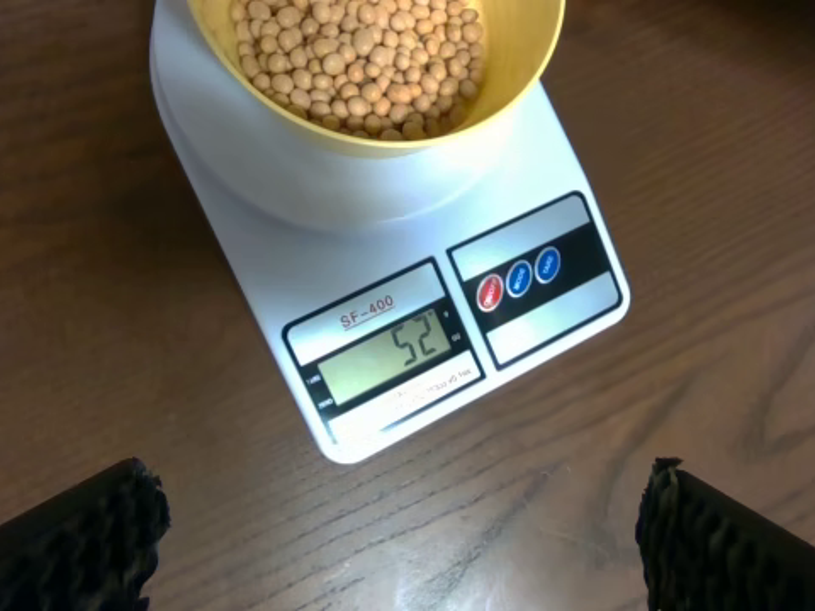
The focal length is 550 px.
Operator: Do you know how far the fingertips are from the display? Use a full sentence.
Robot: The Euclidean distance from the gripper fingertips to the display is 13.2 centimeters.
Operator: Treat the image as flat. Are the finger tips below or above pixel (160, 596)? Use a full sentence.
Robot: In the image, the finger tips are above pixel (160, 596).
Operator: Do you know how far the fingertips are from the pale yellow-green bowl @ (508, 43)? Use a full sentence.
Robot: The Euclidean distance from the gripper fingertips to the pale yellow-green bowl is 17.2 centimeters.
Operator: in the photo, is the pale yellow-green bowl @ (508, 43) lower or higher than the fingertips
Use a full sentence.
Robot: In the photo, the pale yellow-green bowl @ (508, 43) appears higher than the fingertips.
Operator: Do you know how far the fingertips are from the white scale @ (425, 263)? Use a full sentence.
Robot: The Euclidean distance from the gripper fingertips to the white scale is 14.0 centimeters.
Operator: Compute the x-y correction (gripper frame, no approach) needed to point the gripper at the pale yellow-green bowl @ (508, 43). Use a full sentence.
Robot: To center the pale yellow-green bowl @ (508, 43) on the tool axis, the gripper moves 3.7 centimeters to the right and 7.0 centimeters up.
